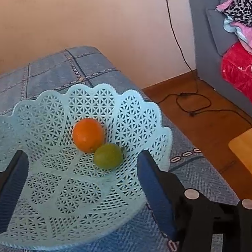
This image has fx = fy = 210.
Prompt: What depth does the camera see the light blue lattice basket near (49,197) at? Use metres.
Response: 0.197m

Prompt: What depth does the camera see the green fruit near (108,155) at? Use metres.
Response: 0.205m

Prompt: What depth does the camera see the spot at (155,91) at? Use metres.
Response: 1.569m

